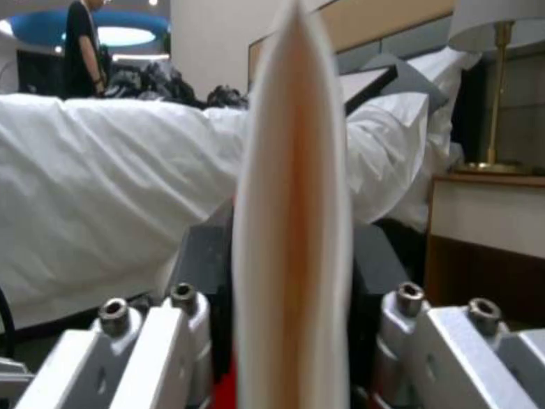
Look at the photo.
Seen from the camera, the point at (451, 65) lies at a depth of 1265 mm.
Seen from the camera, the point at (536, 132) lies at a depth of 1194 mm.
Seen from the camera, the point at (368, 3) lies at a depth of 1734 mm.
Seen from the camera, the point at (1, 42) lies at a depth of 4485 mm.
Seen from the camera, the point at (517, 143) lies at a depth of 1239 mm.
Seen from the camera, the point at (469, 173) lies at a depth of 1117 mm.
